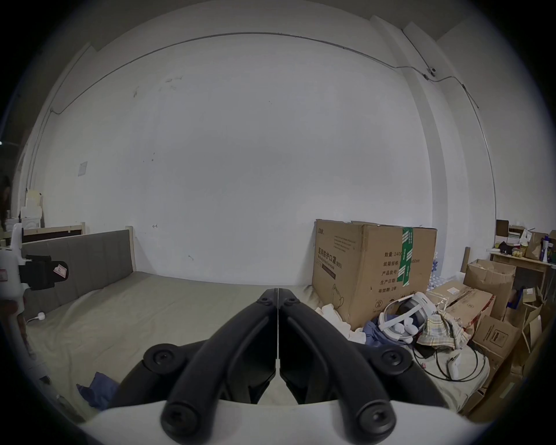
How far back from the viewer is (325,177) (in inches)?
46.28

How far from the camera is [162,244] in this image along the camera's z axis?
1.089 meters

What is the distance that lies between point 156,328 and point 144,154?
1330 millimetres

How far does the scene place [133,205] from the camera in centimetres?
104.5

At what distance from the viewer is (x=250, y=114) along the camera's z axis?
1.103m

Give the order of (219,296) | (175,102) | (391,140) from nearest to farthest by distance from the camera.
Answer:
(219,296)
(175,102)
(391,140)

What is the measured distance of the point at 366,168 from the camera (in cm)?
120.2

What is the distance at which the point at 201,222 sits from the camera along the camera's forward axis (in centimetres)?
111.5

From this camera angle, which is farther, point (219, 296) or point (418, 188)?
point (418, 188)

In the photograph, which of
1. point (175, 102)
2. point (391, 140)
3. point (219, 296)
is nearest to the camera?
point (219, 296)

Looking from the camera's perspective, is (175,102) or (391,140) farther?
(391,140)

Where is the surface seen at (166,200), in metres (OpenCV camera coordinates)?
(-0.861, -0.177, 1.079)

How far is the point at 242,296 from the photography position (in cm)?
94.0

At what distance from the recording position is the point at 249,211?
114.2cm

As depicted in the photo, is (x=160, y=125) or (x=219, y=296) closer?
(x=219, y=296)

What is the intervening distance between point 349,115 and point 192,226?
160.4cm

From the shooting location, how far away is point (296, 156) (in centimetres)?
115.0

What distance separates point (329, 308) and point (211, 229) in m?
0.914

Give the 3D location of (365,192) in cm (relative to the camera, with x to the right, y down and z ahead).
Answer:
(71.1, -25.1, 121.2)

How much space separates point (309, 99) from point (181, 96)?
116.1cm

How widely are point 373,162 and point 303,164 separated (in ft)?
2.121

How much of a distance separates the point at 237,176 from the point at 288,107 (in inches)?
27.95

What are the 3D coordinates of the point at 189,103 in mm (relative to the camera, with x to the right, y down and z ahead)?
(-769, -1036, 1048)
